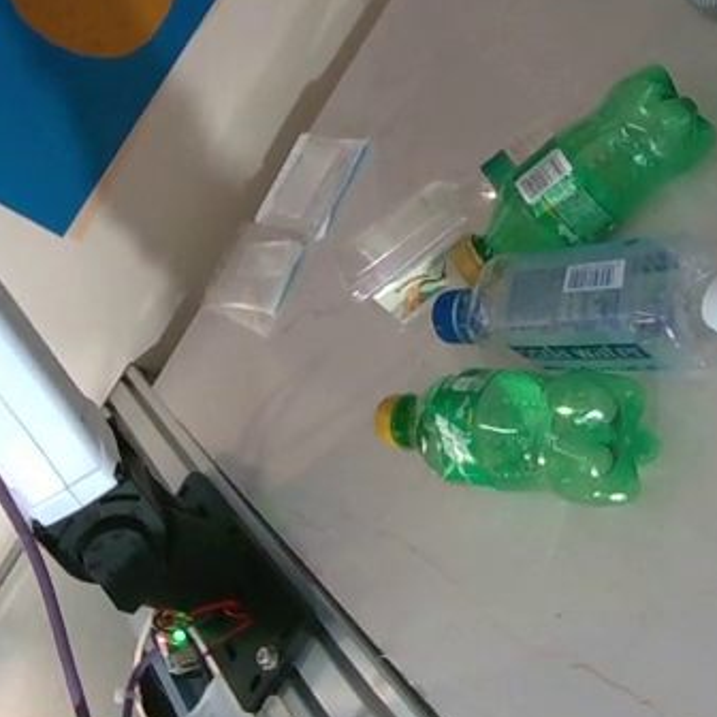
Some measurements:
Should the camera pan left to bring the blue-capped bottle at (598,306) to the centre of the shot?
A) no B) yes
A)
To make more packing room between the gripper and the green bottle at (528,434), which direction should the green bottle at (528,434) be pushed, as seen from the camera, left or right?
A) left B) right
B)
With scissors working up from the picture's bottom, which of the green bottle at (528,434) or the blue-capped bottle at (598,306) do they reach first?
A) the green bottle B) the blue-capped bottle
A)
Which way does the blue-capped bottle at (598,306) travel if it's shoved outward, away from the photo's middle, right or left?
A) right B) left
A)
